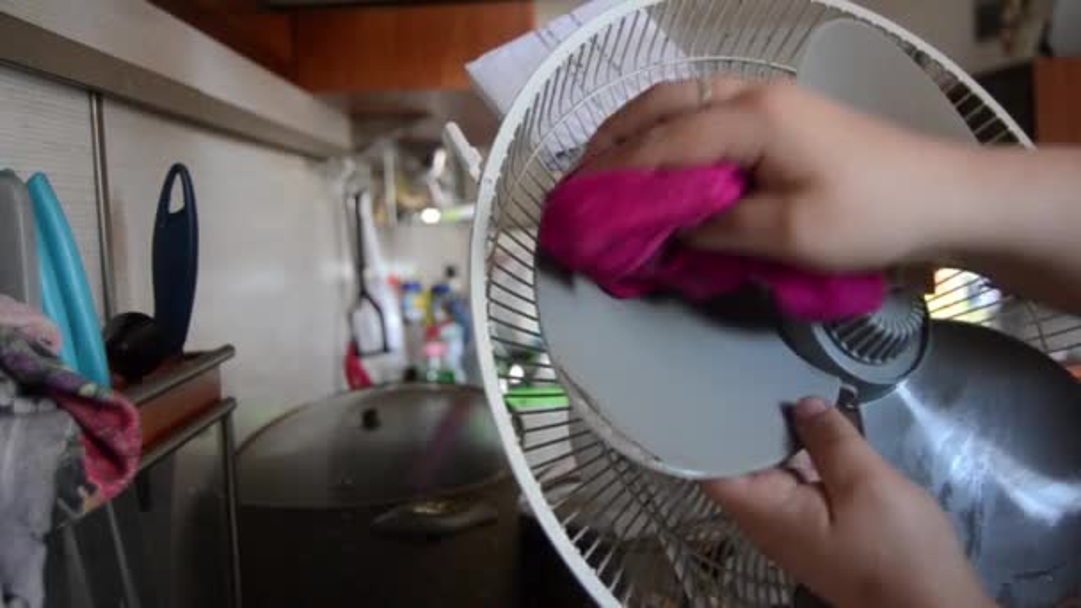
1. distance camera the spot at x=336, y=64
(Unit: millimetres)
approximately 1473mm
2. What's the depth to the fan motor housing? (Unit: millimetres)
approximately 648mm
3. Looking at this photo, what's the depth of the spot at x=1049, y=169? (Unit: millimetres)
approximately 530mm
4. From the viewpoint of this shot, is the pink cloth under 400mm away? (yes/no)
no
